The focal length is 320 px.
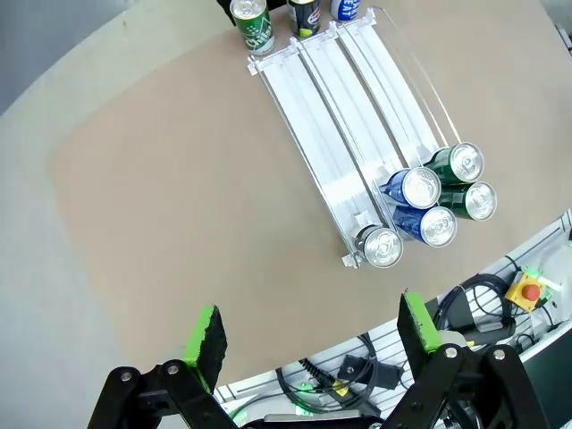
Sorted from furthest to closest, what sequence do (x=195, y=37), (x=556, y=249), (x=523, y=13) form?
1. (x=195, y=37)
2. (x=556, y=249)
3. (x=523, y=13)

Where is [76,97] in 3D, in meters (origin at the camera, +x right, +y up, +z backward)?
(-1.146, 0.656, -1.436)

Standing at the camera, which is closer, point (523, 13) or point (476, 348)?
point (523, 13)

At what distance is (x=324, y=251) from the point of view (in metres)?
0.534

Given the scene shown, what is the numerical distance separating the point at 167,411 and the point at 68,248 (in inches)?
55.30

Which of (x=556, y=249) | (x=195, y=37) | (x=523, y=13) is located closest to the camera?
(x=523, y=13)

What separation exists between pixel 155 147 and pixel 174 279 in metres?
0.241

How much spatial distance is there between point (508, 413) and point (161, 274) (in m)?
0.574

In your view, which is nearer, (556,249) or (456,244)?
(456,244)

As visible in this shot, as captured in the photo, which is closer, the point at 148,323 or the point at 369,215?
the point at 369,215

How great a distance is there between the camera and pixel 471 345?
0.618 metres

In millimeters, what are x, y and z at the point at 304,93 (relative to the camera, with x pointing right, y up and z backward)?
(31, 206, -512)

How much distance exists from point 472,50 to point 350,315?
21.66 inches

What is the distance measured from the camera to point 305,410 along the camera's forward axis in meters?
0.668

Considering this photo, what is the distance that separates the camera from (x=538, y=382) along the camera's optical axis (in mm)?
582

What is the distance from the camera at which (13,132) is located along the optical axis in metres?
1.468

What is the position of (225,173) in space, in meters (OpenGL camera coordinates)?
(-0.100, 0.073, -0.536)

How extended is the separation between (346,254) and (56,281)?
1405mm

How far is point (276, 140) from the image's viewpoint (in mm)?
526

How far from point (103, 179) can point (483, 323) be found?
90.0 centimetres

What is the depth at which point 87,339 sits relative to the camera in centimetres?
126.0

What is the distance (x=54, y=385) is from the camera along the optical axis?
1.288 m

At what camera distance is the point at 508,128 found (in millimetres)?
497
